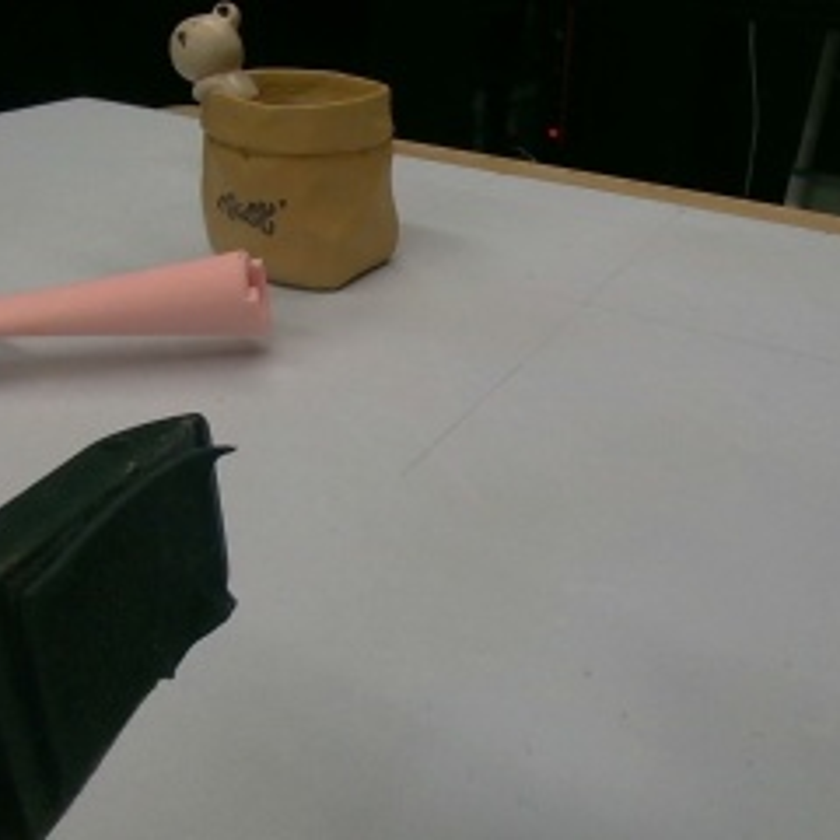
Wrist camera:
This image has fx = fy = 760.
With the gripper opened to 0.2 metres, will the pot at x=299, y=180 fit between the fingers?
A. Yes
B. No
A
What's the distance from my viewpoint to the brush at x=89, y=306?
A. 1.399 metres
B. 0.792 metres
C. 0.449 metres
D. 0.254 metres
D
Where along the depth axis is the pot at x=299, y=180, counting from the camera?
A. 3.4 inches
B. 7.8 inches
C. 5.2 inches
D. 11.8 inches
D
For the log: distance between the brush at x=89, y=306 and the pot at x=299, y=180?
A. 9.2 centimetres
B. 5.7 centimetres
A
